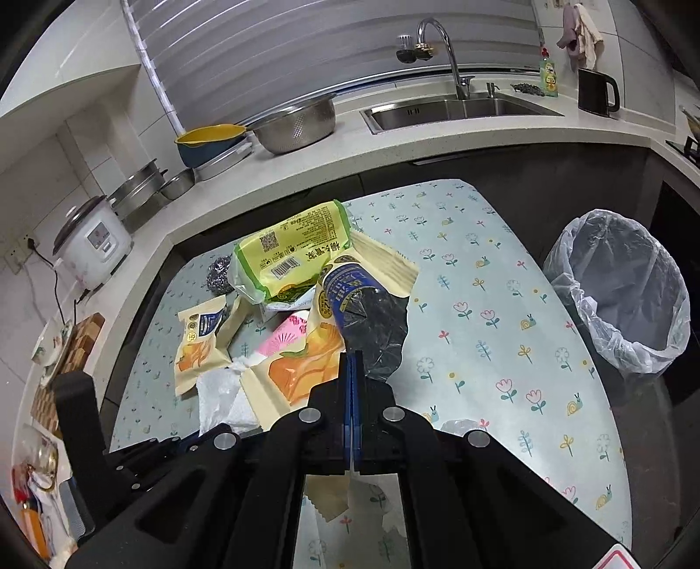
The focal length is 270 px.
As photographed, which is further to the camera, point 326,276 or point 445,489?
point 326,276

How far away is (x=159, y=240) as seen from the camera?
56.8cm

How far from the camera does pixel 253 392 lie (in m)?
0.15

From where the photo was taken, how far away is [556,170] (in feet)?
1.63

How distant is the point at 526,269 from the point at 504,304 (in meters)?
0.06

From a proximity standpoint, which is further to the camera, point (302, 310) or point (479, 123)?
point (479, 123)

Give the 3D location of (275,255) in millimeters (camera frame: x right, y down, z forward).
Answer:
(-93, -48, 320)

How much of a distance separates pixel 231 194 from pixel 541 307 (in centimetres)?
63.9

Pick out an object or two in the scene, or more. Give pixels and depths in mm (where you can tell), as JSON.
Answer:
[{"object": "colander", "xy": [298, 125], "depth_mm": 592}, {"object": "chip bag", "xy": [333, 346], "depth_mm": 142}, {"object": "lined trash bin", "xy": [626, 302]}]

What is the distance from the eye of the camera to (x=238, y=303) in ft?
1.08

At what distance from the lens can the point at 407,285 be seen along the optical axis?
5.88 inches

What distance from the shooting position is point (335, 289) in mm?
140

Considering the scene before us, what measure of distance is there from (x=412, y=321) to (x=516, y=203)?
21.21 inches

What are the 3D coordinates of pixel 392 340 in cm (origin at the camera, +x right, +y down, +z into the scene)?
(2.2, 2.5, 14.3)

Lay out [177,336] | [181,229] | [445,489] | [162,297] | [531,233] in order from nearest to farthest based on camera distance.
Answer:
[445,489] → [177,336] → [162,297] → [181,229] → [531,233]

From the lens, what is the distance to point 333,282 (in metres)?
0.14

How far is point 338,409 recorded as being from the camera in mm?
87

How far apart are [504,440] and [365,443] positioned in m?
0.17
